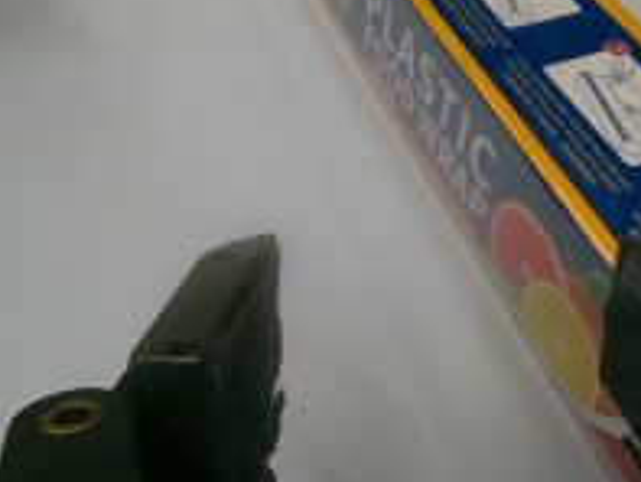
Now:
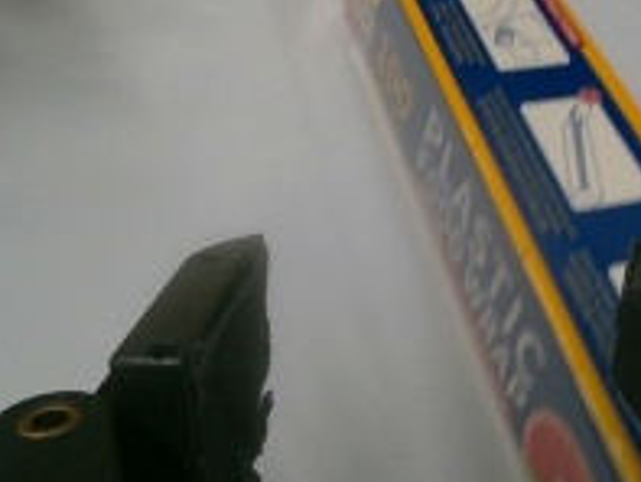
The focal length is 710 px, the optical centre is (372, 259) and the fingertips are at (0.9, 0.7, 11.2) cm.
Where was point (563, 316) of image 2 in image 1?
[512, 114]
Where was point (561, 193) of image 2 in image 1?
[493, 16]
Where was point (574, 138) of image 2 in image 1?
out of view
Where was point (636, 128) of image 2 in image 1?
out of view
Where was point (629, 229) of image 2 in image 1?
[560, 34]
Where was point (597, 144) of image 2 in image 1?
out of view
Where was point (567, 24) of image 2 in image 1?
out of view
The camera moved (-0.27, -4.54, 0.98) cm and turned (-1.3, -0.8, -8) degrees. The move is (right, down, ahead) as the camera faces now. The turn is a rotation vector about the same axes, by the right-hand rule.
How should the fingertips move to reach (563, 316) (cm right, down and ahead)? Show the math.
In image 1: (512, 114)
Lens distortion: small
Corrected for the turn = (512, 114) rotated by (1.3, 0.8, 8) degrees = (543, 119)
Disparity in y = 119 - 316 = -197 px
Pixels from centre = 119 - 259 = -140 px
Depth = (focal length × move down - pixels from centre × move ahead) / disparity = (710 × (-4.54) - (-140) × 0.98) / (-197) = (-3223.4 - (-137.2)) / (-197) = -3086.2 / (-197) = 15.7 cm
Right of the camera = (x - centre x) × depth / focal length = (563 - 372) × 15.7 / 710 = 4.2 cm
Down from the camera = (y - centre y) × depth / focal length = (316 - 259) × 15.7 / 710 = 1.3 cm
From the fingertips = (right, down, depth) - fingertips = (4.2, 1.3, 15.7) - (0.9, 0.7, 11.2) = (3.3, 0.6, 4.5) cm
Is that point where the fingertips would close? no
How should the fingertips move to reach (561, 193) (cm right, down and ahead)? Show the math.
In image 1: (493, 16)
Lens distortion: small
Corrected for the turn = (493, 16) rotated by (1.3, 0.8, 8) degrees = (538, 17)
Disparity in y = 17 - 193 = -176 px
Pixels from centre = 17 - 259 = -242 px
Depth = (focal length × move down - pixels from centre × move ahead) / disparity = (710 × (-4.54) - (-242) × 0.98) / (-176) = (-3223.4 - (-237.16)) / (-176) = -2986.24 / (-176) = 17.0 cm
Right of the camera = (x - centre x) × depth / focal length = (561 - 372) × 17.0 / 710 = 4.5 cm
Down from the camera = (y - centre y) × depth / focal length = (193 - 259) × 17.0 / 710 = -1.6 cm
From the fingertips = (right, down, depth) - fingertips = (4.5, -1.6, 17.0) - (0.9, 0.7, 11.2) = (3.6, -2.3, 5.8) cm
Is that point where the fingertips would close? no
